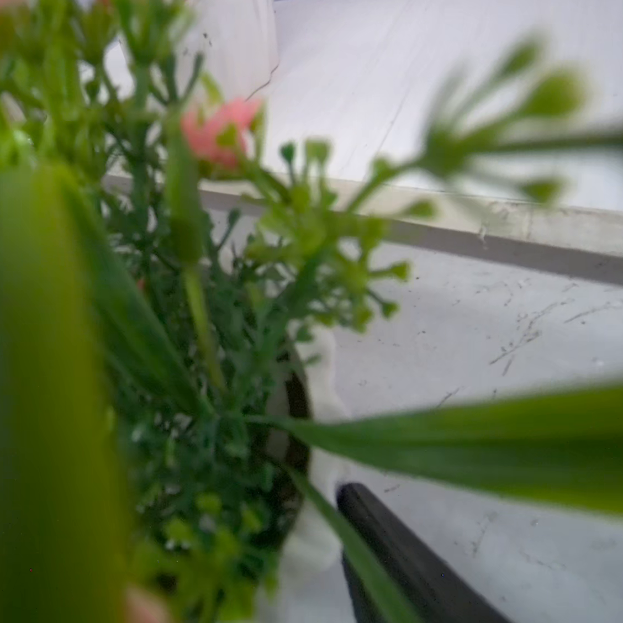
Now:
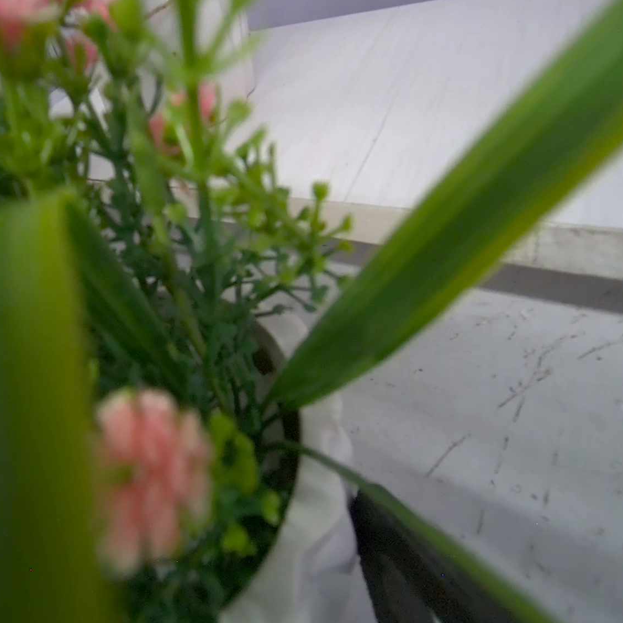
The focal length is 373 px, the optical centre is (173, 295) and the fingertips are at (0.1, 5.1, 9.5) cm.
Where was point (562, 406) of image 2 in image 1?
[546, 362]
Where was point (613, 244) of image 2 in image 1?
[595, 223]
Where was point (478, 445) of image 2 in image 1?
[469, 395]
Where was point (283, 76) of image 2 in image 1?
[306, 52]
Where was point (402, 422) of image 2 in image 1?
[405, 376]
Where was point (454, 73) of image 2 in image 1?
[471, 54]
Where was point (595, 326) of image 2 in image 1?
[583, 294]
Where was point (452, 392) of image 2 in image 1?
[451, 351]
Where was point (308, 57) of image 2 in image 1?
[331, 32]
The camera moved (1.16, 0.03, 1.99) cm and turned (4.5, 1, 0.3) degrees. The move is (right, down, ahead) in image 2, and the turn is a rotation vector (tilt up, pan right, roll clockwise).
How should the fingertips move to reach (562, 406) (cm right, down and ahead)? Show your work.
Same point in image 1: (546, 362)
Lens distortion: small
Without the rotation = (546, 362) rotated by (-4.5, -1, -0.3) degrees = (540, 389)
Parallax in x = 540 - 562 = -22 px
Pixels from centre = 540 - 173 = 367 px
Depth = (focal length * move right - pixels from centre * move ahead) / parallax = (373 * 1.16 - 367 * 1.99) / (-22) = (432.68 - 730.33) / (-22) = -297.65 / (-22) = 13.5 cm
Right of the camera ~ 14.2 cm
Down from the camera ~ 3.8 cm
Offset = (right, down, depth) - fingertips = (14.2, 3.8, 13.5) - (0.1, 5.1, 9.5) = (14.1, -1.3, 4.0) cm
Would closing now pinch that exact spot? no
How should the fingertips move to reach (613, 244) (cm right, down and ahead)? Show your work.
Same point in image 1: (595, 223)
Lens distortion: small
Without the rotation = (595, 223) rotated by (-4.5, -1, -0.3) degrees = (575, 252)
Parallax in x = 575 - 613 = -38 px
Pixels from centre = 575 - 173 = 402 px
Depth = (focal length * move right - pixels from centre * move ahead) / parallax = (373 * 1.16 - 402 * 1.99) / (-38) = (432.68 - 799.98) / (-38) = -367.3 / (-38) = 9.7 cm
Right of the camera ~ 11.5 cm
Down from the camera ~ -1.2 cm
Offset = (right, down, depth) - fingertips = (11.5, -1.2, 9.7) - (0.1, 5.1, 9.5) = (11.4, -6.3, 0.2) cm
Would closing now pinch that exact spot? no
